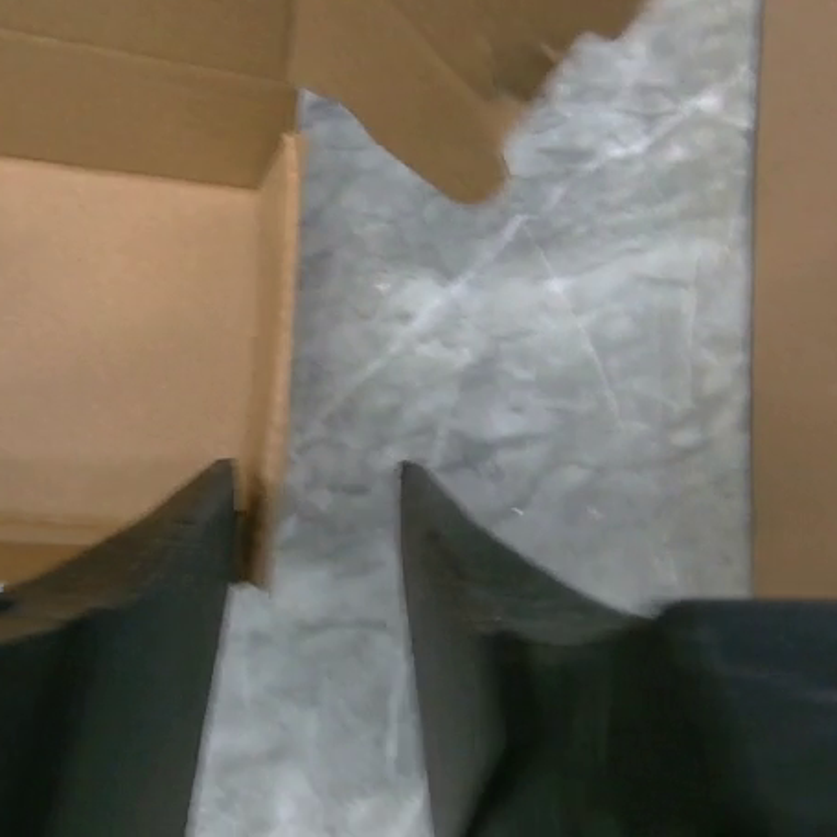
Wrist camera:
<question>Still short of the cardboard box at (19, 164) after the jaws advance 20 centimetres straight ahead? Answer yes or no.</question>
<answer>No</answer>
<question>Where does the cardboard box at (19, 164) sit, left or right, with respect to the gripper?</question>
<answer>Left</answer>
